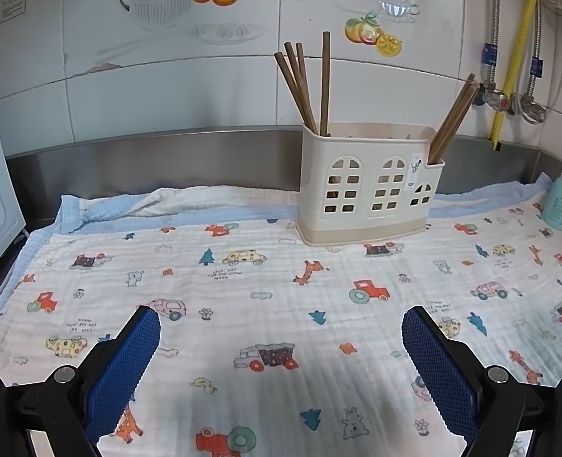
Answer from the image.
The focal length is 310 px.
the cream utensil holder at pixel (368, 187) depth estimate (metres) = 0.353
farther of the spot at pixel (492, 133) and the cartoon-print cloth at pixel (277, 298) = spot at pixel (492, 133)
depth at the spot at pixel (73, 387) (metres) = 0.058
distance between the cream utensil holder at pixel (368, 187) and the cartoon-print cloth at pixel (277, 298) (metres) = 0.167
